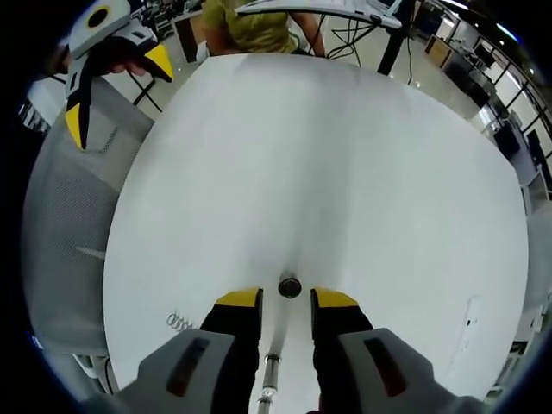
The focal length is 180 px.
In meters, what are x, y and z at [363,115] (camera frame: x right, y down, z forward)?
(0.121, -0.145, 0.231)

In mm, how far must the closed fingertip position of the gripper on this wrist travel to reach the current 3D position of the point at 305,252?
57

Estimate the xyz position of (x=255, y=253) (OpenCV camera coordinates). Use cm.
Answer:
(-2.7, 4.1, 17.5)

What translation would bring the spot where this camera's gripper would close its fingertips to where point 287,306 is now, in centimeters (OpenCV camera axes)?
(0.0, 3.1, 3.4)

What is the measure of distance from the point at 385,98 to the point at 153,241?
16.62 inches

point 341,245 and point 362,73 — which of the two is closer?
point 341,245

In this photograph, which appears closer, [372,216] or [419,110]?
[372,216]

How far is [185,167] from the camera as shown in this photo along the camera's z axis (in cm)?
20.2

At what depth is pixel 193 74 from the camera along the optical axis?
273 mm

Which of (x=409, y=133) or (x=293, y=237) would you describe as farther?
(x=409, y=133)

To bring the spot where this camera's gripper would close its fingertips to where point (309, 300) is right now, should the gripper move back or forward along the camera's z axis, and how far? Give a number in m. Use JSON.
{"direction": "forward", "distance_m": 0.036}

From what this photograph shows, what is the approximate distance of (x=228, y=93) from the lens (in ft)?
0.798

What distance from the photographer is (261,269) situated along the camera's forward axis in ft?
0.559

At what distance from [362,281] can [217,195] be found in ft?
0.591

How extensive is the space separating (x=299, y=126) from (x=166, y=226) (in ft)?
0.676

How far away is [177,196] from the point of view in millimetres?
191

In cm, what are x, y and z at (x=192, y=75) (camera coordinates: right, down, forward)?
(-19.3, -28.7, 27.2)

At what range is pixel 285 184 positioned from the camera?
0.196 meters

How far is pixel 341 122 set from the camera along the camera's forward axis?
224 mm

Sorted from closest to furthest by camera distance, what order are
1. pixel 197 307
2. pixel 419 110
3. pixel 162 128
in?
pixel 197 307 < pixel 162 128 < pixel 419 110

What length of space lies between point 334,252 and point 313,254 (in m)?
0.021

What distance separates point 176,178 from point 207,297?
0.146 metres

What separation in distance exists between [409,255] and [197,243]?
23.8cm

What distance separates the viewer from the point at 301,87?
0.247 m

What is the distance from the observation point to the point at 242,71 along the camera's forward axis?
26.6cm

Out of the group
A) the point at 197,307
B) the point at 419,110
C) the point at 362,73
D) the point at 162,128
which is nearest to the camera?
the point at 197,307

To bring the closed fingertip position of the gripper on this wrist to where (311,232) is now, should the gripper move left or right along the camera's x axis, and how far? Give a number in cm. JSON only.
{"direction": "right", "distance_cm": 2.4}
